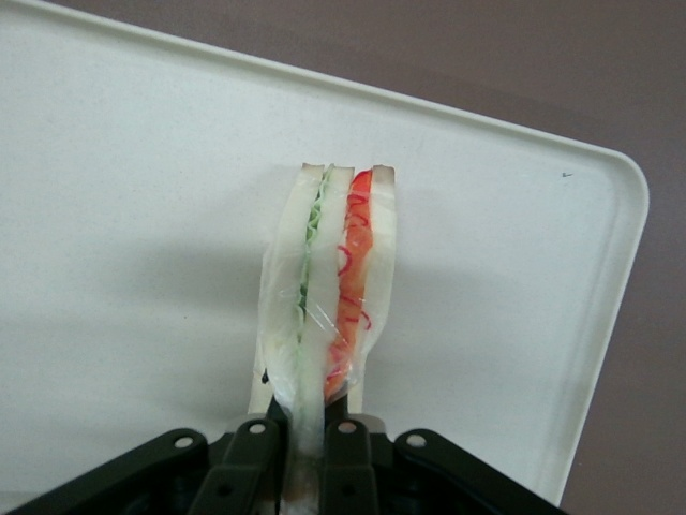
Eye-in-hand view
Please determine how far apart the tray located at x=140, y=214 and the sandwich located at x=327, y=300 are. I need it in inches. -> 4.6 in
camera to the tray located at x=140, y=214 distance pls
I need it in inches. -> 8.2 in
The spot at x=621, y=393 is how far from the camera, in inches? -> 11.1 in
